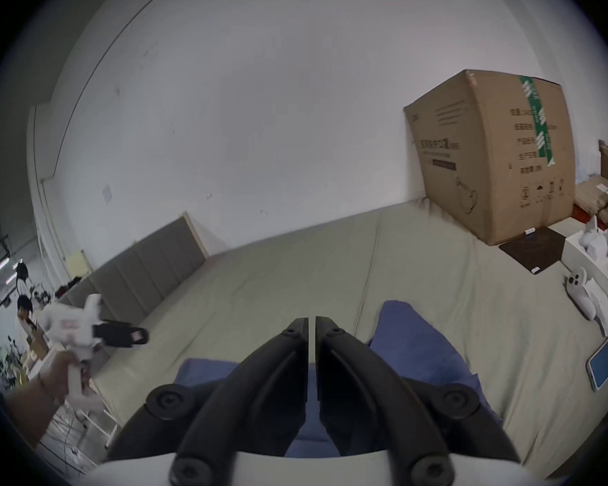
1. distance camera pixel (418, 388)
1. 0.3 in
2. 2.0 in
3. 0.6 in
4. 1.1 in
2
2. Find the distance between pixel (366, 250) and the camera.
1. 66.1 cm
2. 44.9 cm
1
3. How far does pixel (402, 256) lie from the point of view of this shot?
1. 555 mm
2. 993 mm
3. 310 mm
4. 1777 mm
1
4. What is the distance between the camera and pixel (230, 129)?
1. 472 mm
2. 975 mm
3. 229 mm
2
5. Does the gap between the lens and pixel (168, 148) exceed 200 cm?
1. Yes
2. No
2
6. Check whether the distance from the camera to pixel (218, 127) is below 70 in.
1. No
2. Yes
2
